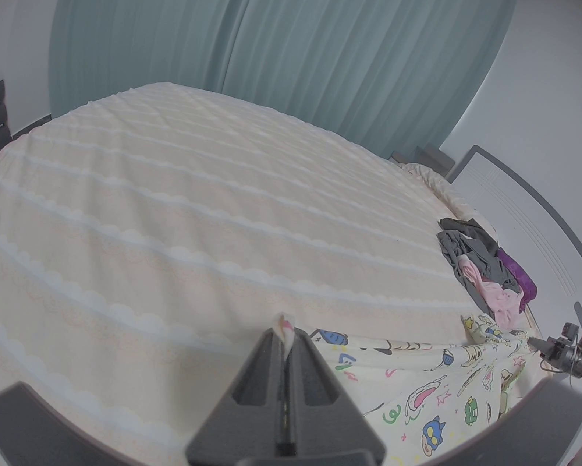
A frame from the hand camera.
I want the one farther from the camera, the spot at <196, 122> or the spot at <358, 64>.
The spot at <358, 64> is deeper.
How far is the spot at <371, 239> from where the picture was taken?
Roughly 13.4 inches from the viewpoint.
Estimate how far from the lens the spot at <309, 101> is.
The depth is 41.7 inches.
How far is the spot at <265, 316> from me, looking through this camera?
The depth is 6.7 inches.
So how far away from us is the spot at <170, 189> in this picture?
I'd estimate 9.2 inches.
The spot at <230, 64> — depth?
Looks like 33.7 inches.
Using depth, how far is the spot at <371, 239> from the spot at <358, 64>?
Straight line: 47.9 inches.
